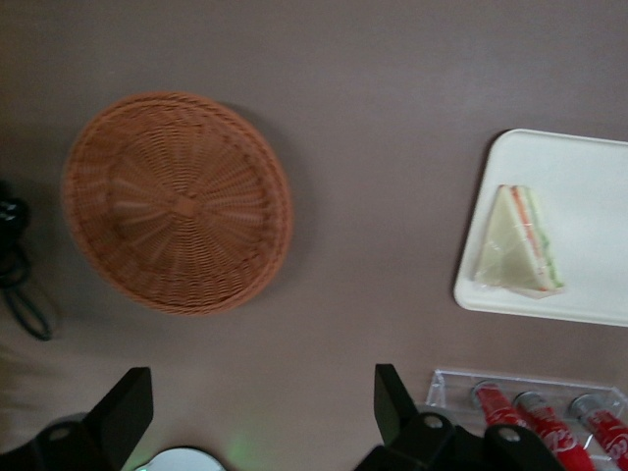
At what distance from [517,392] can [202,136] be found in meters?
0.63

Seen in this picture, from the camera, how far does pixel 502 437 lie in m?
0.10

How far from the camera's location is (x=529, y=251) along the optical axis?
0.54 meters

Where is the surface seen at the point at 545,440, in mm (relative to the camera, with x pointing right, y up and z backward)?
(325, -284, -539)

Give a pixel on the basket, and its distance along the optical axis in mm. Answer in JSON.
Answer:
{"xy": [177, 202], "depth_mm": 524}

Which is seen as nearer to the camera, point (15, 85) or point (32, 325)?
point (15, 85)

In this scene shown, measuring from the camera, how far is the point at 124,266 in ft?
1.75

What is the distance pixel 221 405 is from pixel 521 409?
48.9 centimetres

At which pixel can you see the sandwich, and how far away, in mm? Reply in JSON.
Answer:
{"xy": [518, 241], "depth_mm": 540}

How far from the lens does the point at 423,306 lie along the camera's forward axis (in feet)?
1.90

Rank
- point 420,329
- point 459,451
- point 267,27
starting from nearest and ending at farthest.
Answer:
point 459,451, point 267,27, point 420,329

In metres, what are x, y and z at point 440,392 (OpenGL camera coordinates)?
(0.202, -0.248, -0.622)

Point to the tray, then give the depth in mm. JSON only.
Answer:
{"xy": [589, 196], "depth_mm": 520}

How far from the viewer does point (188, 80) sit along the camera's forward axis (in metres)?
0.48

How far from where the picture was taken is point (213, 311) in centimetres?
53.2

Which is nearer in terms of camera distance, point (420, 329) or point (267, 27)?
point (267, 27)

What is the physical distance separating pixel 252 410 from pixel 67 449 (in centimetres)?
61.2

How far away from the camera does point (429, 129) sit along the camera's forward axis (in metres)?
0.50

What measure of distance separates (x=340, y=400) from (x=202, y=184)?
0.41m

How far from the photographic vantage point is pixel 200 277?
0.55m
